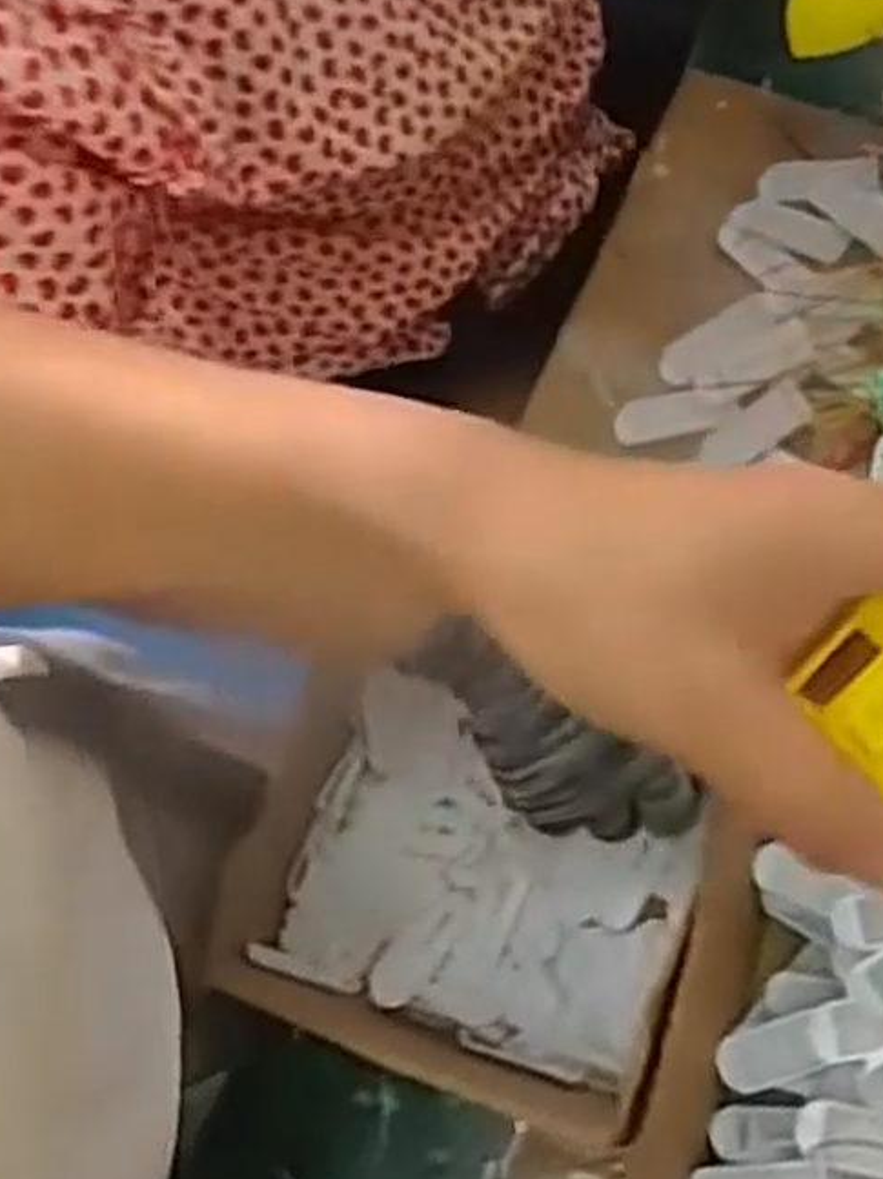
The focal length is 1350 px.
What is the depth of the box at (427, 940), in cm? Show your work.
Edge pixels: (262, 808), (666, 1004)
Real span ≈ 17.4 cm
Apparent span = √((666 − 262)² + (1004 − 808)²) = 449 px
Distance = focal length × real span ÷ apparent span = 1350 × 17.4 ÷ 449 = 52.3 cm
